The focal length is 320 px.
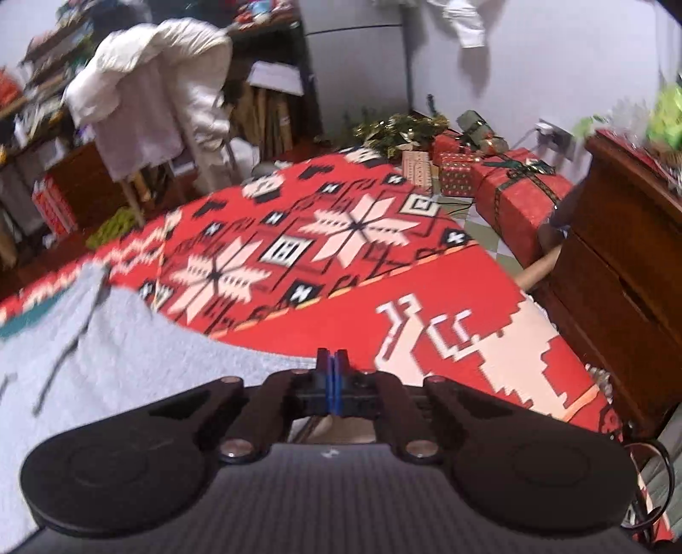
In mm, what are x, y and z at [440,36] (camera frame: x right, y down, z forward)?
(517, -1124, 1078)

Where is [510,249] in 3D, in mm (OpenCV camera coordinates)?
(543, -88, 832)

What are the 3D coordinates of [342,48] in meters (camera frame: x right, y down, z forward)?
(0.062, -1.098, 1.216)

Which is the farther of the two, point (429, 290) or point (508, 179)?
point (508, 179)

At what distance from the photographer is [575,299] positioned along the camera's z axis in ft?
1.907

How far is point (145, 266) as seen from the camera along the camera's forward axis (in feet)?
0.946

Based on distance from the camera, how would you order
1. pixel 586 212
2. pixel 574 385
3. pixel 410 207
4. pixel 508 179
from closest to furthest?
pixel 574 385 < pixel 410 207 < pixel 586 212 < pixel 508 179

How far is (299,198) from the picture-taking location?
0.317 metres

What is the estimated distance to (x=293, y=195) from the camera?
322mm

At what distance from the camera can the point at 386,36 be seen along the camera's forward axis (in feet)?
3.989

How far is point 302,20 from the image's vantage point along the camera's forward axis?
107.5 cm

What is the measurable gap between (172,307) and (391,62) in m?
1.641

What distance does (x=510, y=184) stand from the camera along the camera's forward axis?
2.526ft

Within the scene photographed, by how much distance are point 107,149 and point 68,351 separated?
0.873m

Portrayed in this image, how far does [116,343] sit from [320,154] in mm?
1421

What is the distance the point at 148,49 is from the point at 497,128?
4.224ft

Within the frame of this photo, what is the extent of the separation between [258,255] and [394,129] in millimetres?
1345

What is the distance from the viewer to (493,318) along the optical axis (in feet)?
0.598

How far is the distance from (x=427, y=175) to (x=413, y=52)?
832 millimetres

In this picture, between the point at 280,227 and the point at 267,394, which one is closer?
the point at 267,394

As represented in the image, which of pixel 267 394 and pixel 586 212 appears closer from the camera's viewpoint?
pixel 267 394

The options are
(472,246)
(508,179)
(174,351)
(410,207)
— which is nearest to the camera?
(174,351)

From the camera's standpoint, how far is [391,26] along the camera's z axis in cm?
118.1
